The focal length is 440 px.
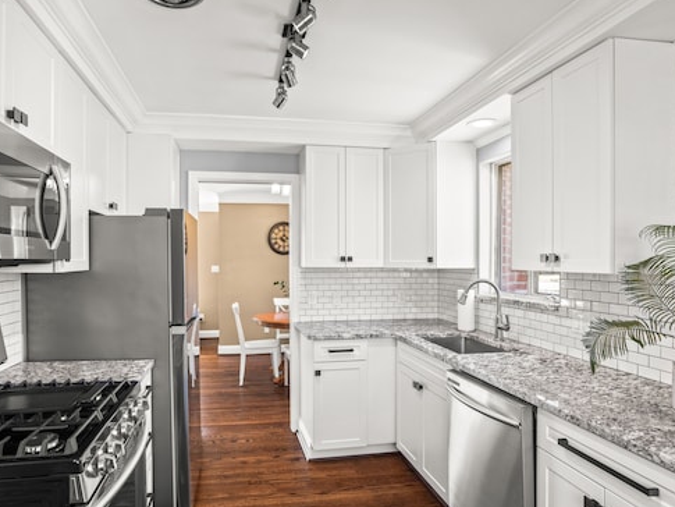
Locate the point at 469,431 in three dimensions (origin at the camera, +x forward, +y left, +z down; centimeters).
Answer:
(226, -64, 87)

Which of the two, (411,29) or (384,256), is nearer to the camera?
(411,29)

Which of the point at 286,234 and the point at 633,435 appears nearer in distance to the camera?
the point at 633,435

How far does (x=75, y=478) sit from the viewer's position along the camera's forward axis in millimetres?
1164

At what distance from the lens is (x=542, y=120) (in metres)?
2.31

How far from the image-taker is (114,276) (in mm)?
2330

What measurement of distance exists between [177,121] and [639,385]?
3.18 metres

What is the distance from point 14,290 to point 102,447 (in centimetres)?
132

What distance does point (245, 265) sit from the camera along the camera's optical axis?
22.4 ft

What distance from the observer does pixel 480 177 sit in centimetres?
358

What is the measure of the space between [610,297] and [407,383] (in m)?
1.39

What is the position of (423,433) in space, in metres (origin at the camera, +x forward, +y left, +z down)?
(2.92, -0.54, 1.15)

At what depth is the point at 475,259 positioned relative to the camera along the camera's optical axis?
11.7 ft

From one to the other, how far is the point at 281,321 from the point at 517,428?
10.9ft

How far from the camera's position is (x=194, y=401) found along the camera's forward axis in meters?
2.78

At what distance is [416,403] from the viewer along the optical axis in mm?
3022

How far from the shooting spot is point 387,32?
2.11 metres

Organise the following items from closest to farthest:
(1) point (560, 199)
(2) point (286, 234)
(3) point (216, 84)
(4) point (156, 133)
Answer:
(1) point (560, 199)
(3) point (216, 84)
(4) point (156, 133)
(2) point (286, 234)

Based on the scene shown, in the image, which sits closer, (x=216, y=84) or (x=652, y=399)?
(x=652, y=399)

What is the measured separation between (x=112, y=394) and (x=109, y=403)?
3.2 inches

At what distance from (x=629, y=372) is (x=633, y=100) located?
48.5 inches

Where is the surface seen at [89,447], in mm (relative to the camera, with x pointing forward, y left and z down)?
(1240, 719, 562)

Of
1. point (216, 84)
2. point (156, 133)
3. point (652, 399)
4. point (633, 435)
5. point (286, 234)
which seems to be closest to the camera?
point (633, 435)
